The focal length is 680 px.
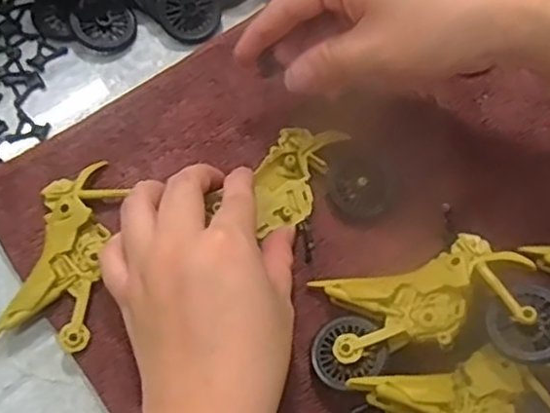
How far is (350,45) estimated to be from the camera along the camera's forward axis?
321 mm

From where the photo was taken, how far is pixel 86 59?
0.403 meters

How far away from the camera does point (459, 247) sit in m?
0.329

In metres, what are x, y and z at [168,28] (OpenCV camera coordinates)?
(-0.063, -0.106, 0.404)

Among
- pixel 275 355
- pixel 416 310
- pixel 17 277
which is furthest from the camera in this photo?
pixel 17 277

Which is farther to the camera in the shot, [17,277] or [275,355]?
[17,277]

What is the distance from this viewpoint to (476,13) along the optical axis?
11.63 inches

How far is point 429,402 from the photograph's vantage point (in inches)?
11.89

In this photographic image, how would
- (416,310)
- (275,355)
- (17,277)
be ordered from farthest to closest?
1. (17,277)
2. (416,310)
3. (275,355)

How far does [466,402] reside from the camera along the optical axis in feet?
1.015

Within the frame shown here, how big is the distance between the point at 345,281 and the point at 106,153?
0.492ft

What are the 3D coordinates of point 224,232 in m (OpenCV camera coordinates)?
(-0.022, 0.011, 0.292)

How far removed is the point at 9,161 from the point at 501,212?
10.62 inches

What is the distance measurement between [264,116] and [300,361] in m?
0.138

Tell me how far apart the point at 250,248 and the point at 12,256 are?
13.9 cm

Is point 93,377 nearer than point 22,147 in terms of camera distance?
Yes

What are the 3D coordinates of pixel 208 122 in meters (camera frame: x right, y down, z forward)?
(-0.038, -0.048, 0.384)

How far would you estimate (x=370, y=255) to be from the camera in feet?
1.187

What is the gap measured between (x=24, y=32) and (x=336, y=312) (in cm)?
24.8

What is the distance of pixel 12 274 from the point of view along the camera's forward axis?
0.355m

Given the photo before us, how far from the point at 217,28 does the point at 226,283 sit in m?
0.191

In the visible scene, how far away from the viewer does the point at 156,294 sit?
29.3cm

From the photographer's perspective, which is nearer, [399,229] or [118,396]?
[118,396]
